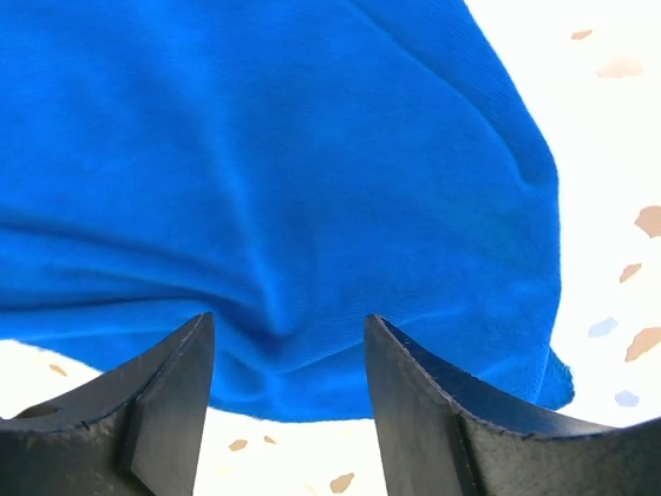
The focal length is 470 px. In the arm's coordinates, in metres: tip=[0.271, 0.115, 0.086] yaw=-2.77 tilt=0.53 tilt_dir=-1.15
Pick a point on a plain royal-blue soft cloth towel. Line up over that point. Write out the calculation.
Plain royal-blue soft cloth towel: pixel (289, 157)
Spot straight below the gripper: (294, 254)
Offset right in the image ≈ -0.002 m
Offset up in the image ≈ 0.045 m
Image right, in the arm's axes = (cos(yaw), sin(yaw)) = (cos(-2.77), sin(-2.77)) = (-0.932, -0.363)
Image up, in the arm's axes = (-sin(yaw), cos(yaw)) = (0.363, -0.932)
Move = offset right × image right + offset up × image up = -0.002 × (-0.932, -0.363) + 0.045 × (0.363, -0.932) = (0.018, -0.041) m
Goal = tip + move = (0.271, 0.115) + (0.018, -0.041) = (0.289, 0.074) m
Distance to move = √(0.018² + (-0.041)²) = 0.045 m
Lined up before moving (within 0.02 m)? 0.045 ≥ 0.02, so no
